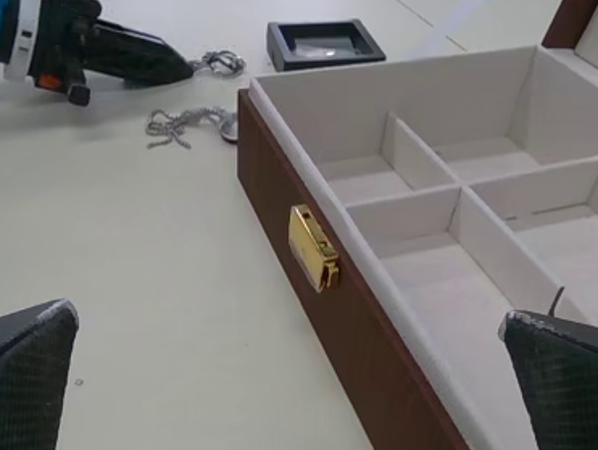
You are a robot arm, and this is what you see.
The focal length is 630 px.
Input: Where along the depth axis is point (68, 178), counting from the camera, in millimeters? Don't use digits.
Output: three hundred thirty millimetres
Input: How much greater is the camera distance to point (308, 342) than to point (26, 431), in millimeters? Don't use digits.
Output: one hundred seventy-seven millimetres
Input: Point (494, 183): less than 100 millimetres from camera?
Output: nope
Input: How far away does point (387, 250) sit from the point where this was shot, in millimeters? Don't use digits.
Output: two hundred eighty-eight millimetres
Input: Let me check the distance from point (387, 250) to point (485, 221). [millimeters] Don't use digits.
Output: forty-three millimetres
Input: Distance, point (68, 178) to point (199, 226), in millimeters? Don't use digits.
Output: eighty-three millimetres
